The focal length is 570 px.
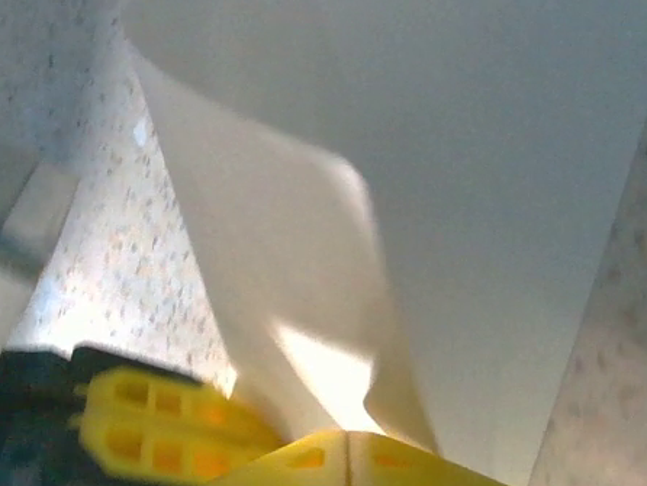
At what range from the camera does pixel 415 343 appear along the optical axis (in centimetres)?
13.1

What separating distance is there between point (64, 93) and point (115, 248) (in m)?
0.065

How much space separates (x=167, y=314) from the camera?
0.204 metres

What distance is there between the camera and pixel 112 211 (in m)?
0.216

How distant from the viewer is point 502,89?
11.5 cm

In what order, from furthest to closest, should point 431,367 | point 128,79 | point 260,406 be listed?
point 128,79
point 260,406
point 431,367

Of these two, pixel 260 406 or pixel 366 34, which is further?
pixel 260 406

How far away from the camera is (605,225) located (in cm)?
10.7

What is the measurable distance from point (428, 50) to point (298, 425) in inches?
4.26

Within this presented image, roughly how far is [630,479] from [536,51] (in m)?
0.088

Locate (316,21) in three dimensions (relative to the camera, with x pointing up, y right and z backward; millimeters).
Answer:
(54, -2, -138)

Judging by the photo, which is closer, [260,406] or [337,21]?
[337,21]

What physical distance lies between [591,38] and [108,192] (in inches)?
6.83

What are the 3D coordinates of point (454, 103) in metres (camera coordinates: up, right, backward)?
(0.030, 0.028, -0.121)

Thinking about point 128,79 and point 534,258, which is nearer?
point 534,258

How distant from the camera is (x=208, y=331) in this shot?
19.1 cm

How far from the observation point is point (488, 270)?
12.1cm

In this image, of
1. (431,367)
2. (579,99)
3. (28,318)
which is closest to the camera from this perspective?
(579,99)

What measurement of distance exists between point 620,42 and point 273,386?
0.409ft

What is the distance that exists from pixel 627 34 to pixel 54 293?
24.3 cm

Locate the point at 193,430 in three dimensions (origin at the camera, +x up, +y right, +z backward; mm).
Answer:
(-52, -36, -157)

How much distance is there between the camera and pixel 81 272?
0.783 ft

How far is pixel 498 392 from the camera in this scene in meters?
0.124
